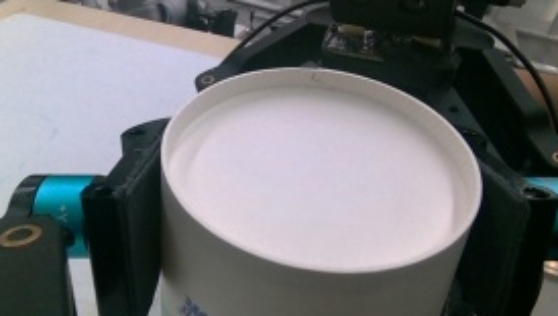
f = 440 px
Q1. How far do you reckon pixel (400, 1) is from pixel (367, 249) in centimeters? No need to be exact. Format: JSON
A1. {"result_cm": 10}

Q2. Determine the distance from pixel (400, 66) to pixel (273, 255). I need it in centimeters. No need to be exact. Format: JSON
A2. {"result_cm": 11}

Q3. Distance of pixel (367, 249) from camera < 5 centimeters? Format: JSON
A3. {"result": false}

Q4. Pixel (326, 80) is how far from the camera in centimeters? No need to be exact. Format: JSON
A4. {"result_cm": 11}

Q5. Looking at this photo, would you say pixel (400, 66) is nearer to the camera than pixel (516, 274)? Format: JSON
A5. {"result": false}

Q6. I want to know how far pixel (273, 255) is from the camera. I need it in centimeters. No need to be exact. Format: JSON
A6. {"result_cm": 7}

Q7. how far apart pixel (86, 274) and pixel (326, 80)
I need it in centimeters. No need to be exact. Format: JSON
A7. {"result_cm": 20}

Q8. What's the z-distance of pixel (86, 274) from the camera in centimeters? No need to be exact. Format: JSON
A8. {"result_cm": 25}

